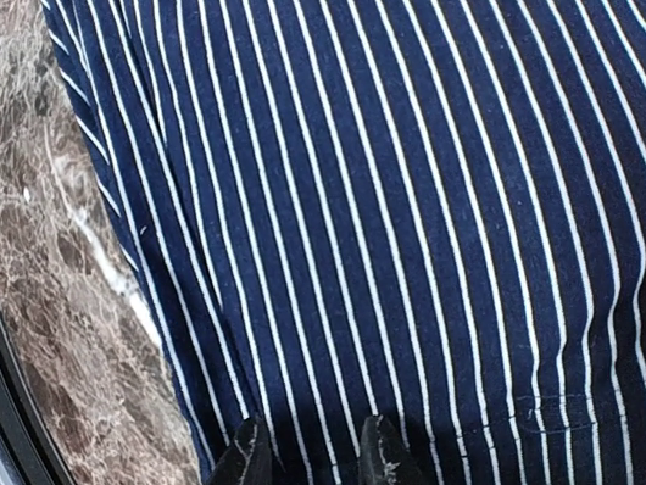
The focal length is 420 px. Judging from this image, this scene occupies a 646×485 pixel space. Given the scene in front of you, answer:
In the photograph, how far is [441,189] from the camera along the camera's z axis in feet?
0.292

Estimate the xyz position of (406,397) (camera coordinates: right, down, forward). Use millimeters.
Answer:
(20, 37, 93)

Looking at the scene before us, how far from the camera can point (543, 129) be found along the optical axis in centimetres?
8.3

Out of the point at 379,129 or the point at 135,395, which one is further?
the point at 135,395

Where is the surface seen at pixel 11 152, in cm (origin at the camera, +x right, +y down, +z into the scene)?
(-11.8, -3.4, 12.6)

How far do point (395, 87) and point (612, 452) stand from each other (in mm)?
106

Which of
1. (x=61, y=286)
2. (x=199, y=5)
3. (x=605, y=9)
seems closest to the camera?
(x=605, y=9)

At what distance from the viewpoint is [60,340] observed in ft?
0.408

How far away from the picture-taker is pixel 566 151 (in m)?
0.082

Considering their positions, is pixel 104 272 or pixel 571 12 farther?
pixel 104 272

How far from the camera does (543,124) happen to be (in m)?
0.083

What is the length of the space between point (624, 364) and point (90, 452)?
0.173 metres

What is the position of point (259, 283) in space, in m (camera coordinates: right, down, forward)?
(-0.016, 0.010, 0.100)

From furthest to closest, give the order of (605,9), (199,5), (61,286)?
(61,286), (199,5), (605,9)

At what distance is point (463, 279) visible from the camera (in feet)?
0.291

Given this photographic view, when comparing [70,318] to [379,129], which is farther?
[70,318]

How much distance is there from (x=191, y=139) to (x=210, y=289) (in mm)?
39

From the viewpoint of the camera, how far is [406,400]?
0.093 m

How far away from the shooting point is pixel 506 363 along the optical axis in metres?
0.087

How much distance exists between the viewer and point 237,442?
0.085 metres

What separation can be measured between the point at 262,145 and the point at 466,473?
0.316 feet

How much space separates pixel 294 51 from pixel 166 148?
4.3 cm

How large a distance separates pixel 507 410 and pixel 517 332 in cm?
2.0
